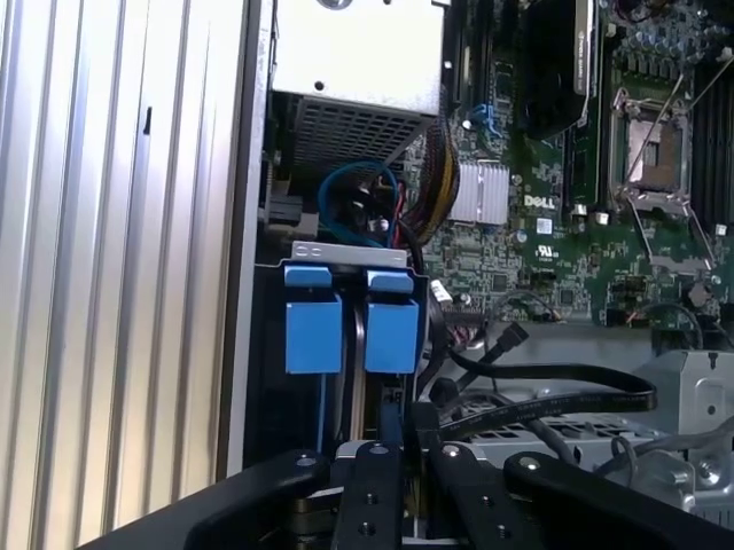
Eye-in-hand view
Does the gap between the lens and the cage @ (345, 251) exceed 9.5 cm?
Yes.

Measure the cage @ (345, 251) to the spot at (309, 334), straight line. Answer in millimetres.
About 33 mm.

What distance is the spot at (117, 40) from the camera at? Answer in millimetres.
About 298 mm.

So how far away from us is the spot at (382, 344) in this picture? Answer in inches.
About 6.8 in.

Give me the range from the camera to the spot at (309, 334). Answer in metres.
About 0.165 m.

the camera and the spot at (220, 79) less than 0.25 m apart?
No.

